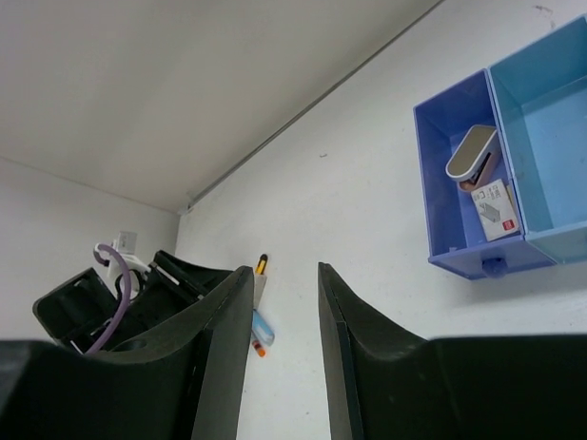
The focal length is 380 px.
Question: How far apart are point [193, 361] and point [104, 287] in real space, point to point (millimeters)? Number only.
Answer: 410

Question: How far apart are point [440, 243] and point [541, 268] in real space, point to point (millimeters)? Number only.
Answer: 83

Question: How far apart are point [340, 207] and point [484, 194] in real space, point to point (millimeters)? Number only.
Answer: 211

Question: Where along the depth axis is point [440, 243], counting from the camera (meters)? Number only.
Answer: 0.322

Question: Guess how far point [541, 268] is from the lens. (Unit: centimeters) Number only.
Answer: 30.6

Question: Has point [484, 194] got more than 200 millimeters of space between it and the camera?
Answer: yes

